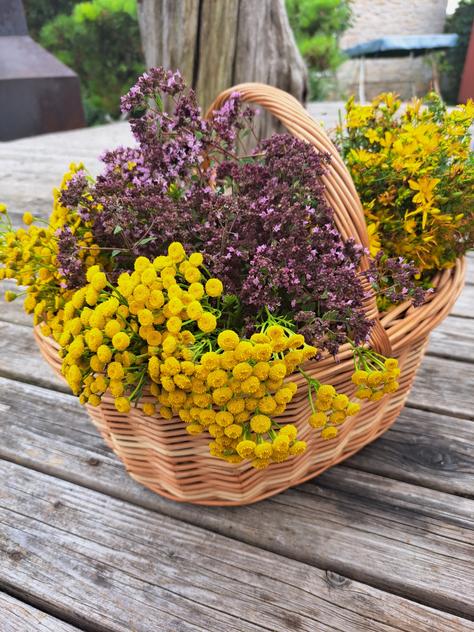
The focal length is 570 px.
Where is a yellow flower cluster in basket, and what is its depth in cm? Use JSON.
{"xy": [181, 361], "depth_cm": 40.8}
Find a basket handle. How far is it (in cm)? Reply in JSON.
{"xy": [330, 181], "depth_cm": 48.3}
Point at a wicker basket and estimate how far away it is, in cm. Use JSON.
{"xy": [391, 336], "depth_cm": 49.1}
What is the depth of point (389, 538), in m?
0.50
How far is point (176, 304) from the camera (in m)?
0.41
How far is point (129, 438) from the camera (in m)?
0.51
